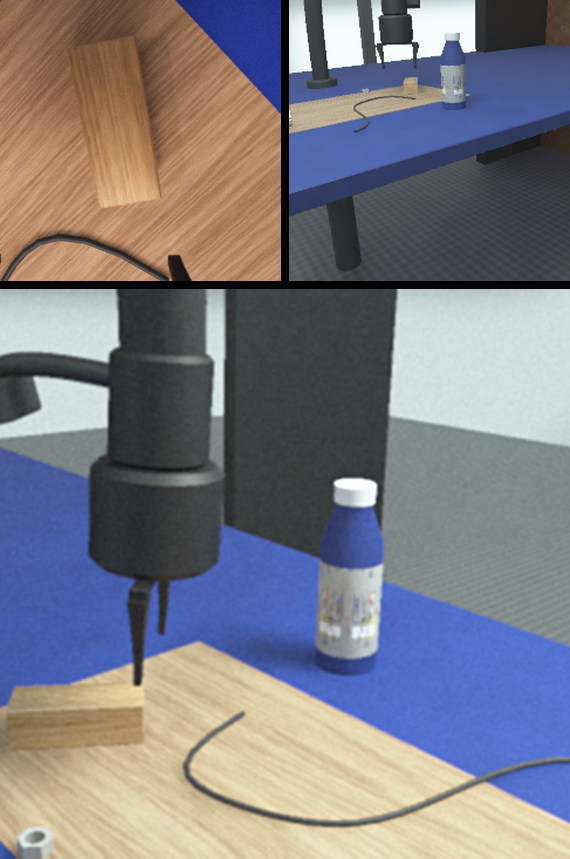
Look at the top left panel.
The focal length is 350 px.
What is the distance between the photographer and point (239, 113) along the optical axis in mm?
207

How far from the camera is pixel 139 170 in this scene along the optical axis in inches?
7.10

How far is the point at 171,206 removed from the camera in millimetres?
217

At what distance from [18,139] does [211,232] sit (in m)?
0.130

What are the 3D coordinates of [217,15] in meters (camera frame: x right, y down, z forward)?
(0.041, -0.067, 0.195)

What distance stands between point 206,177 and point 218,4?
97 mm

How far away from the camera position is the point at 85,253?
0.723ft

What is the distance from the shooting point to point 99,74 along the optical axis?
168mm

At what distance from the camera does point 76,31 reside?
19.0 cm

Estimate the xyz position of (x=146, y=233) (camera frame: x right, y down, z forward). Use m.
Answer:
(0.003, 0.058, 0.220)

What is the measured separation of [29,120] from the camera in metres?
0.199

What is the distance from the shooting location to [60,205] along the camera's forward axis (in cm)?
21.2

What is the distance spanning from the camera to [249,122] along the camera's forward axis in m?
0.209

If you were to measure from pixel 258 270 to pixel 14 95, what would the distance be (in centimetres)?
18.6

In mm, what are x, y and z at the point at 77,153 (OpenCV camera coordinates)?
(-37, 8, 205)
